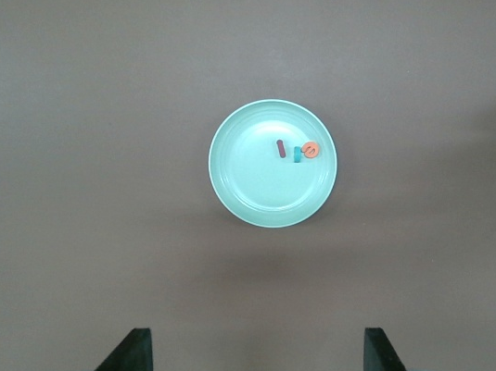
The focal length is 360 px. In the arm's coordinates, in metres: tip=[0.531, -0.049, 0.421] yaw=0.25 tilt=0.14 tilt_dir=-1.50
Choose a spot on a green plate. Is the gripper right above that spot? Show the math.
Green plate: at (272, 191)
Where the gripper would land: (281, 180)
Gap right in the image ≈ -0.016 m
Gap up in the image ≈ -0.018 m
Image right, in the arm's axes = (cos(yaw), sin(yaw)) = (cos(0.25), sin(0.25)) = (0.969, 0.247)
Image up, in the arm's axes = (-sin(yaw), cos(yaw)) = (-0.247, 0.969)
Move = gap right × image right + gap up × image up = -0.016 × (0.969, 0.247) + (-0.018) × (-0.247, 0.969) = (-0.011, -0.021) m
Target = tip + move = (0.531, -0.049) + (-0.011, -0.021) = (0.520, -0.070) m
Distance to move = √((-0.011)² + (-0.021)²) = 0.024 m
Lined up (within 0.02 m)? 0.024 ≥ 0.02, so no
